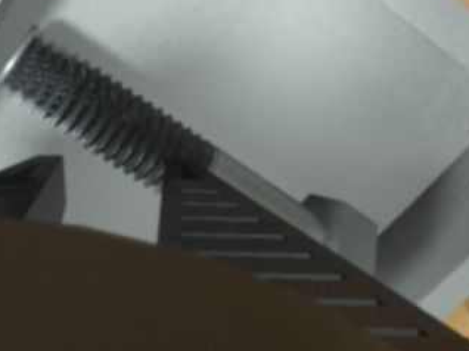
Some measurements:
Query: move needed by the fingertips to reach the tray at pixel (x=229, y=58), gripper frame
Result: 2.4 cm right, 1.9 cm up, 2.2 cm forward
Query: Move the end effector until it points at the bolt — how far in each direction, sideways and vertical?
Result: 1.0 cm right, 0.7 cm up
Query: Give the depth of the bolt relative to the camera.
Result: ~11.9 cm
